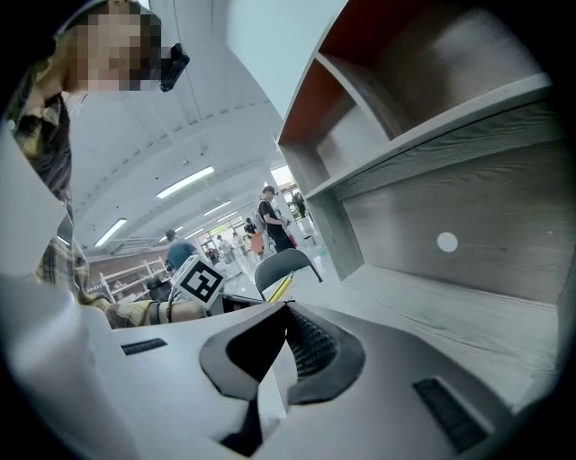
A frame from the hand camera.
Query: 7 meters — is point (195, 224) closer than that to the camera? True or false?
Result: True
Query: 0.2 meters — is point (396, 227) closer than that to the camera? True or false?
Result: False
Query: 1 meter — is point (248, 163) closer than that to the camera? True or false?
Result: False
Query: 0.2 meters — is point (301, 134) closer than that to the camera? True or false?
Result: False
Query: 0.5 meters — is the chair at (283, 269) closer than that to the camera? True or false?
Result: False
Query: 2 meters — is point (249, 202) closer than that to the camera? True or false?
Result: False
